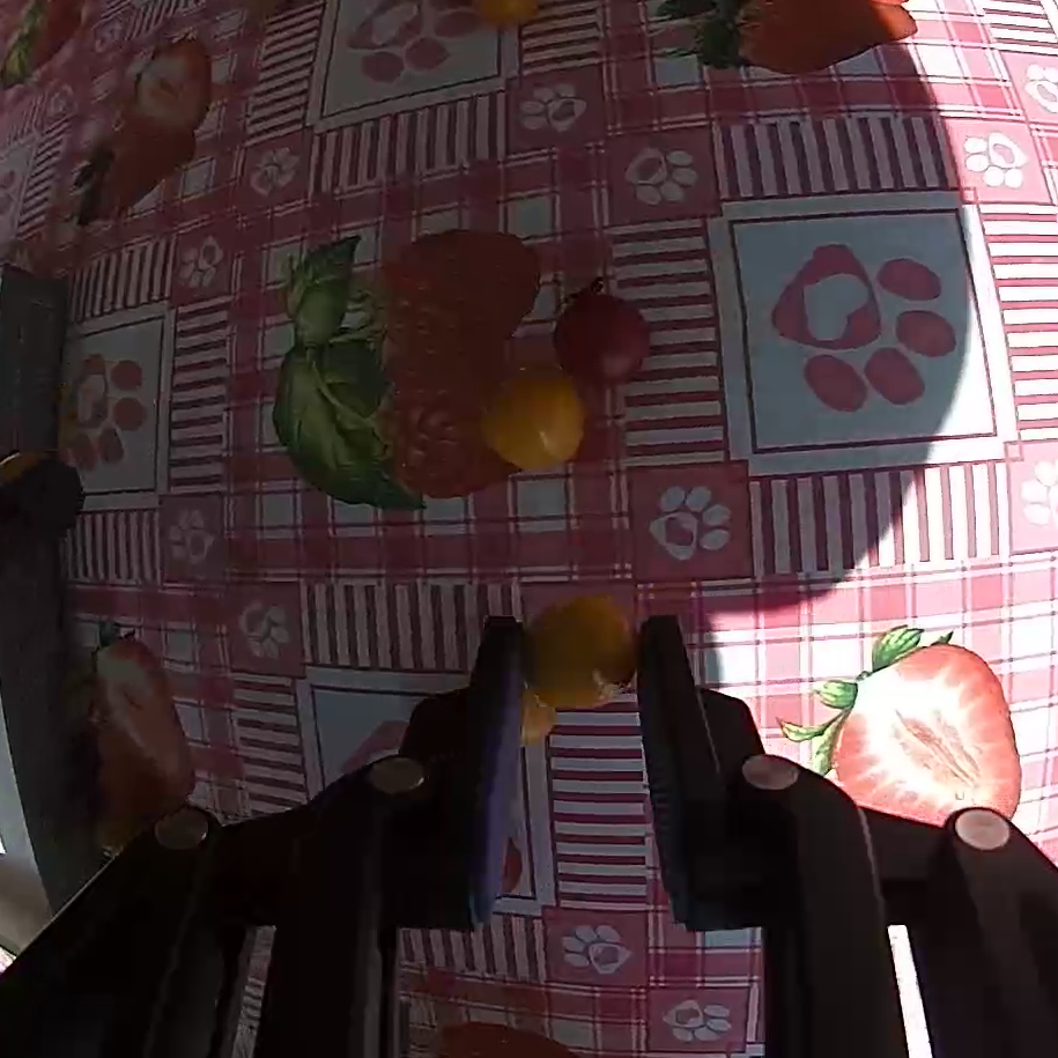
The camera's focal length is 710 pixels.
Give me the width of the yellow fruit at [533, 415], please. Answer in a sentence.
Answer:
A gripper closing on the yellow fruit at [533, 415] needs an opening of about 0.024 m.
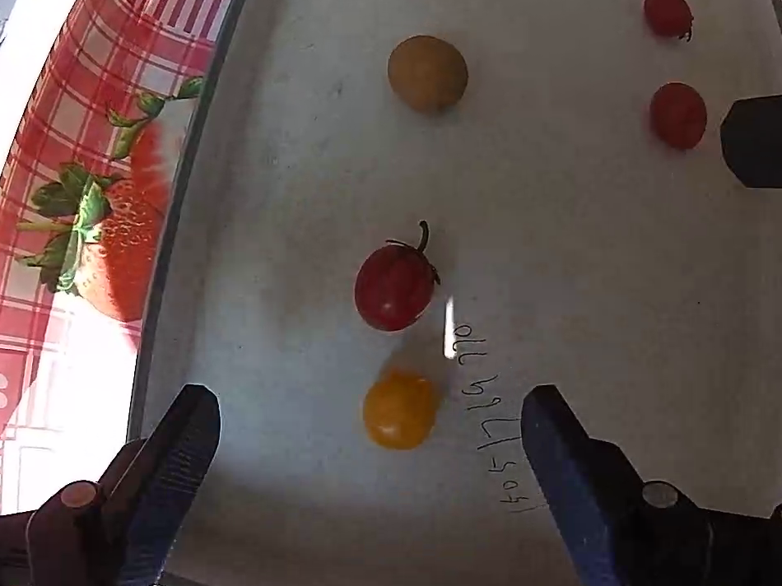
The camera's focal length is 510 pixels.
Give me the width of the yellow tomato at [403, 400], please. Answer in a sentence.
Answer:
A gripper closing on the yellow tomato at [403, 400] needs an opening of about 0.020 m.
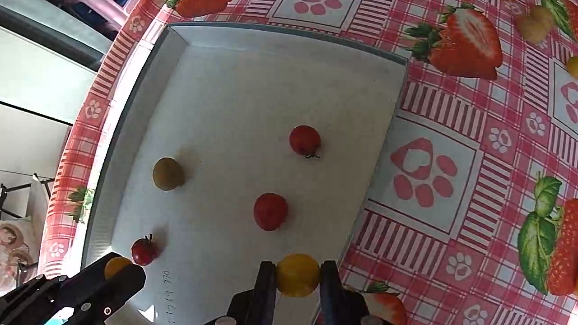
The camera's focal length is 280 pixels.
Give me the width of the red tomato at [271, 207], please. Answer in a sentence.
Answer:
A gripper closing on the red tomato at [271, 207] needs an opening of about 0.022 m.
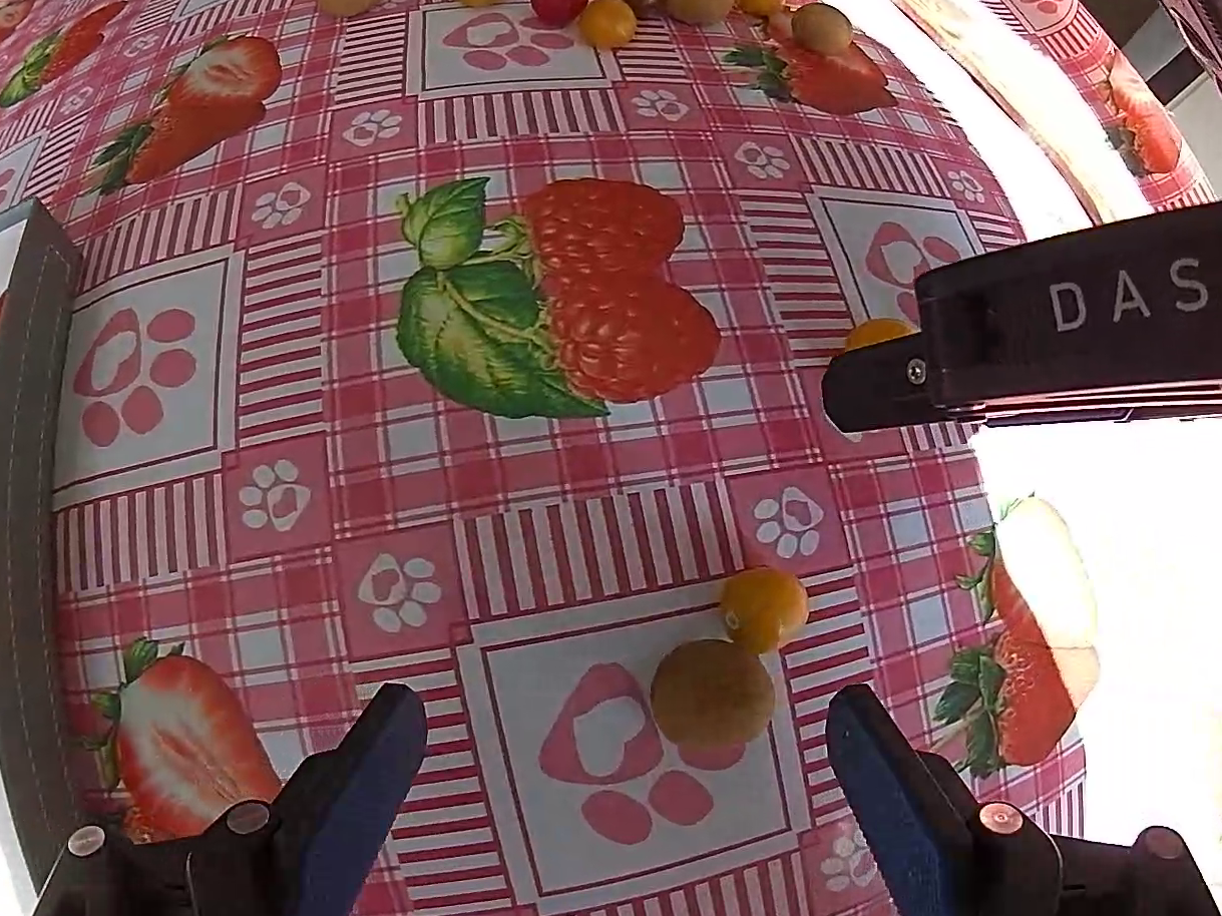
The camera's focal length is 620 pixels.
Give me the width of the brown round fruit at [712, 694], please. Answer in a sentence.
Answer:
A gripper closing on the brown round fruit at [712, 694] needs an opening of about 0.028 m.
